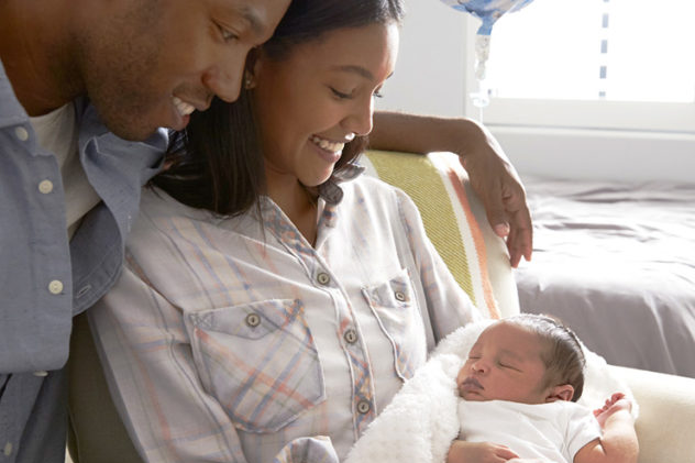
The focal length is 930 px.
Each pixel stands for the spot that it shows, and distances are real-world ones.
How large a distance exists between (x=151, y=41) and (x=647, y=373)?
0.93 meters

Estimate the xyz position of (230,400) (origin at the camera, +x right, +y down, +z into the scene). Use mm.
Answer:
(-142, 206, 1133)

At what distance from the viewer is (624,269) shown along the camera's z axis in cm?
247

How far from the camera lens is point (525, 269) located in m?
2.49

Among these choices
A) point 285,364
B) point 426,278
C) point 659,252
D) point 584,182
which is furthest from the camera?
point 584,182

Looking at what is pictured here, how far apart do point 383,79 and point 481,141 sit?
1.48 ft

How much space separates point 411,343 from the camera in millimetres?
1337

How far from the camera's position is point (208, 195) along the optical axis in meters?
1.22

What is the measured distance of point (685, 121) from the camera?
11.6 ft

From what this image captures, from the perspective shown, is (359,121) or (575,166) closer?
(359,121)

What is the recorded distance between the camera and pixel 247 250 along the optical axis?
122 cm

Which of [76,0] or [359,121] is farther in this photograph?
[359,121]

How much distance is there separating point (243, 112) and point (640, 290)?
4.71 ft

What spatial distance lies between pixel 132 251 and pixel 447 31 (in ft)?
9.80

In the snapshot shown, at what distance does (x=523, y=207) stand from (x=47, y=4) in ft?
2.99

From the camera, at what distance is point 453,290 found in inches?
58.3

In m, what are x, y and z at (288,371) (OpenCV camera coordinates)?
(-0.07, 0.17, 1.16)

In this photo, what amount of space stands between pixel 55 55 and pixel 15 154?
0.12 m

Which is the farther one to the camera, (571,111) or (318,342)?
(571,111)

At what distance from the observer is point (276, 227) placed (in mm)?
1264

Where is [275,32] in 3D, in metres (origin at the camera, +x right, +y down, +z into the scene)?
(-0.09, -0.26, 1.21)

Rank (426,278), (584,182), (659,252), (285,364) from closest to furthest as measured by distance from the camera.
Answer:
1. (285,364)
2. (426,278)
3. (659,252)
4. (584,182)

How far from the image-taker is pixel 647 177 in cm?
357
